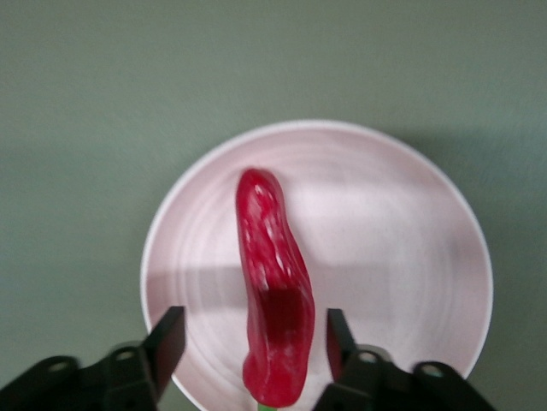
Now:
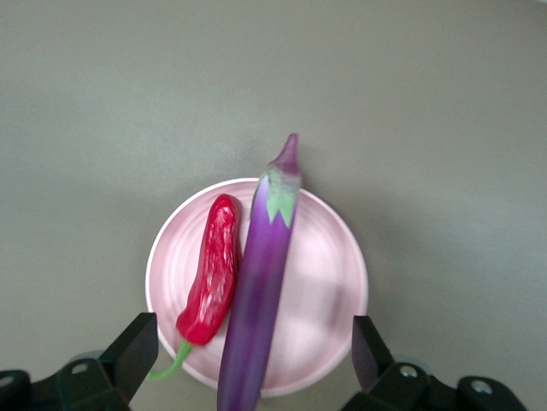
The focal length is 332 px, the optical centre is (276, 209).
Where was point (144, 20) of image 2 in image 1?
out of view
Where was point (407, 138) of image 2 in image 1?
out of view
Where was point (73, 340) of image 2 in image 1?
out of view
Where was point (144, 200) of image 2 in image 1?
[139, 218]
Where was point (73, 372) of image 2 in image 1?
on the gripper
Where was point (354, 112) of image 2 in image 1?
out of view
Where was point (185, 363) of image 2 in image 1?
out of view
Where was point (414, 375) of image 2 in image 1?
on the gripper
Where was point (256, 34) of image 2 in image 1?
out of view
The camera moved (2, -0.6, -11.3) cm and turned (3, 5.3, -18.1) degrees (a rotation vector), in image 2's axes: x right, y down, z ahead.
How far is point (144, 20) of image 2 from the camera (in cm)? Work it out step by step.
Same point in image 1: out of view, so can't triangulate
Depth ≈ 31.2 cm
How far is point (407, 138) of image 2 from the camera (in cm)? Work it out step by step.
Same point in image 1: out of view, so can't triangulate
Depth ≈ 30.7 cm
